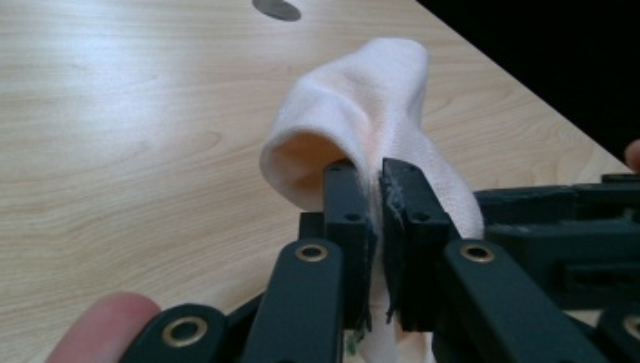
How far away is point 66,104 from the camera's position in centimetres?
21.6

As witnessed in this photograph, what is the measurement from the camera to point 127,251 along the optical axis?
169 millimetres

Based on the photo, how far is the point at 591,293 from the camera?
8.8 centimetres

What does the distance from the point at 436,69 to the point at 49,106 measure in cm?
33.9

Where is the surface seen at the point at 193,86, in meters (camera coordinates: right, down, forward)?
(-0.084, -0.063, 0.262)

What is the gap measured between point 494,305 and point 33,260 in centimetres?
16.9

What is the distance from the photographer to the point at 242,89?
0.907 ft

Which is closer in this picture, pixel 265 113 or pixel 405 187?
pixel 405 187

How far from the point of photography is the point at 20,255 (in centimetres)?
15.4

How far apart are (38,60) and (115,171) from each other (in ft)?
0.33

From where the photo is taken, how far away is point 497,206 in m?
0.13

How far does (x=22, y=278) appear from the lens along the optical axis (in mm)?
149

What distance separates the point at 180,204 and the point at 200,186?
1.6 cm

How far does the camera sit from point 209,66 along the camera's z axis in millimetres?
284

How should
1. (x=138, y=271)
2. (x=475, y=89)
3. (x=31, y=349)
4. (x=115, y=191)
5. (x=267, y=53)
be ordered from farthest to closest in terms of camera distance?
(x=475, y=89)
(x=267, y=53)
(x=115, y=191)
(x=138, y=271)
(x=31, y=349)

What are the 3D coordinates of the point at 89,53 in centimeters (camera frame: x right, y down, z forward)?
(-14.6, -8.1, 25.2)

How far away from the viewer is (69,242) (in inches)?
6.46

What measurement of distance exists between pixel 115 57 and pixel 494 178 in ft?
0.93

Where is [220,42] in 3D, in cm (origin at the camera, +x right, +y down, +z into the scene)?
(-7.8, -10.9, 31.0)

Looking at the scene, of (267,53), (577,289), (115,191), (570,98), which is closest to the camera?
(577,289)

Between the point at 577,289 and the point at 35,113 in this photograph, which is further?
the point at 35,113

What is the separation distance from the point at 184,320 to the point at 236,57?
0.27 meters

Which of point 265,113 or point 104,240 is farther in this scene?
point 265,113
